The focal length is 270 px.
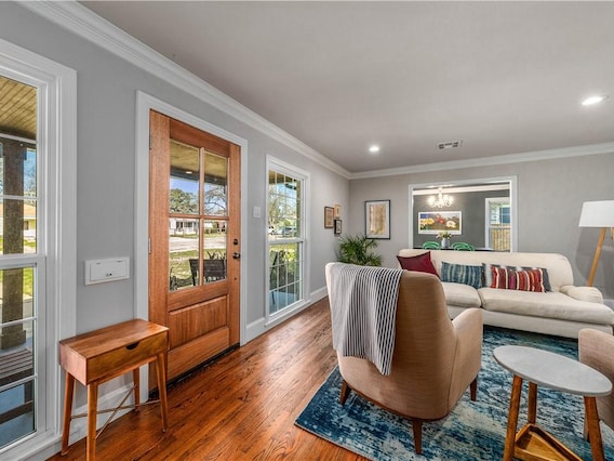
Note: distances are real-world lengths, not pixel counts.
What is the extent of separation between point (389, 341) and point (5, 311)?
1.92 metres

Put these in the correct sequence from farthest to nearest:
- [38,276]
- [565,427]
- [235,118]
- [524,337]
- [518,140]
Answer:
[518,140] → [524,337] → [235,118] → [565,427] → [38,276]

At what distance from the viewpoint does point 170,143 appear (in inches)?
78.6

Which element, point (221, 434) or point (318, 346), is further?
point (318, 346)

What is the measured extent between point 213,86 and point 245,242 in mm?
1456

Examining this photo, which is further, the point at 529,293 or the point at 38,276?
the point at 529,293

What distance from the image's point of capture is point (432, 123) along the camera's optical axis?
315 cm

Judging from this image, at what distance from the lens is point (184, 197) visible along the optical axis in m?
2.13

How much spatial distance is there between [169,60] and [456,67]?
2120 mm

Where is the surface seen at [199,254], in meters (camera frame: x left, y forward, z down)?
(0.94, 2.27, 0.21)

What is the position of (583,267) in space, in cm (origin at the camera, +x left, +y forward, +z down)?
(-401, 410, 55)

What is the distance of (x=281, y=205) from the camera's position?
3583mm

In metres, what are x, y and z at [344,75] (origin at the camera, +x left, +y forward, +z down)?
(-0.28, 2.12, -1.22)

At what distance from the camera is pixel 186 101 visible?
2098mm

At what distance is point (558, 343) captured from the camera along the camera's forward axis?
2925 millimetres

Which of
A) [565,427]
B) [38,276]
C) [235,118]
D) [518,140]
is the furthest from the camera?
[518,140]

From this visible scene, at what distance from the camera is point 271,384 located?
2.04 meters

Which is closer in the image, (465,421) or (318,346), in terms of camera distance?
(465,421)

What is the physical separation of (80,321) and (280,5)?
208 centimetres

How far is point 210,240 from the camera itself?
7.79 feet

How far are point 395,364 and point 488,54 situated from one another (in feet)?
6.99

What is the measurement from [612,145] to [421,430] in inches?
192

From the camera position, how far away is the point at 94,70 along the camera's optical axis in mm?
1531
